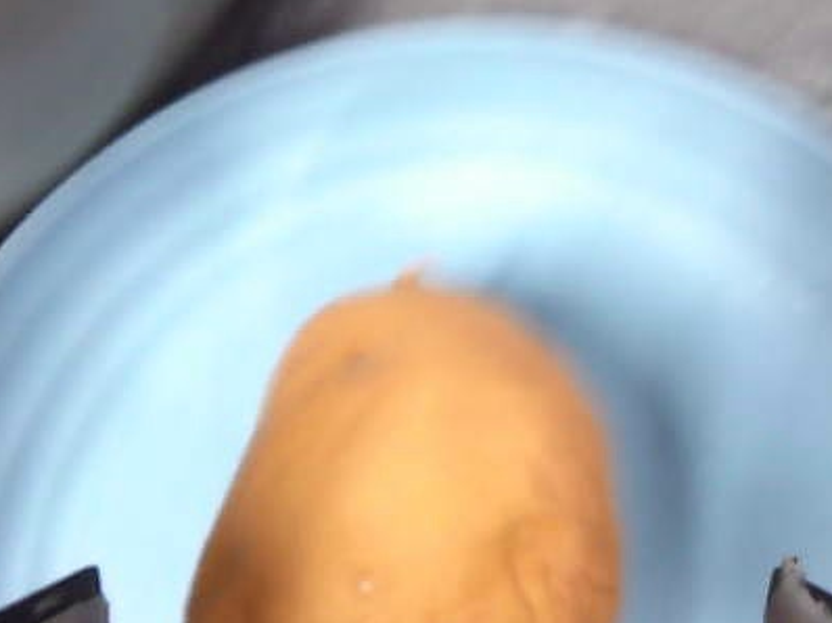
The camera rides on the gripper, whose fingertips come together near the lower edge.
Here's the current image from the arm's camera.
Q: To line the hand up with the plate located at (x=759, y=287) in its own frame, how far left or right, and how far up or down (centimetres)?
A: right 6, up 3
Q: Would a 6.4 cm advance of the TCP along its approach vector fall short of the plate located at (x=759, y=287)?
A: no
